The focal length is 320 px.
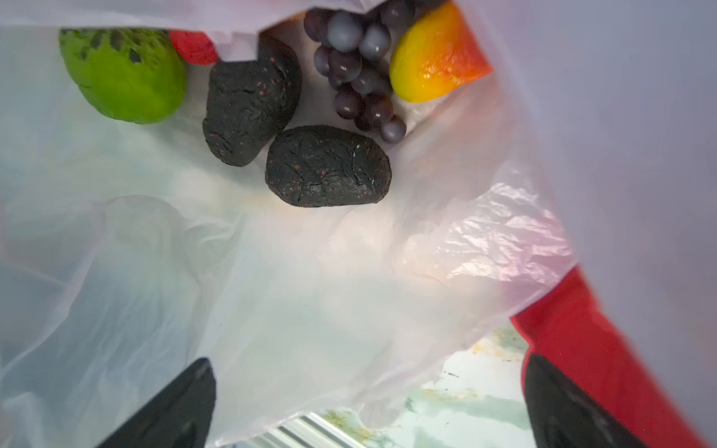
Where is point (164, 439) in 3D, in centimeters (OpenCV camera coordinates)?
(-4.4, 4.6, 7.8)

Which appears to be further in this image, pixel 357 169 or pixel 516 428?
pixel 516 428

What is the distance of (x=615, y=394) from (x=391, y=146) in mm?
219

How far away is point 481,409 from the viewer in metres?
0.280

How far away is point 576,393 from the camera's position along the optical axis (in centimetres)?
7.7

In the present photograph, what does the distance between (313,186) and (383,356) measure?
0.552 ft

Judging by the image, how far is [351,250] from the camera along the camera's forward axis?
0.840 feet

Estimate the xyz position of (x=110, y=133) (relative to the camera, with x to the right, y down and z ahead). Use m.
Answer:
(-0.216, -0.075, 0.275)

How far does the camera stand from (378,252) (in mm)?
251

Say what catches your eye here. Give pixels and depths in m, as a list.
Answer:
- mango [433,60]: 0.157 m
- green kiwi [125,75]: 0.189 m
- dark avocado [252,105]: 0.184 m

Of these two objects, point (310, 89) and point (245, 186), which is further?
point (245, 186)

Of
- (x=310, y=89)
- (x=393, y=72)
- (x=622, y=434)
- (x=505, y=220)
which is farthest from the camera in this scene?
(x=310, y=89)

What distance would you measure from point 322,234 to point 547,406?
192 mm

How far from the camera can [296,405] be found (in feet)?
1.095

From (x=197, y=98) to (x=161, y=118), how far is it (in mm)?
34

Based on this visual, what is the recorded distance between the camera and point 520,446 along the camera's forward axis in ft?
0.927

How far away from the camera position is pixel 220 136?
0.201 m

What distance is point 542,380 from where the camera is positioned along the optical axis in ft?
0.290
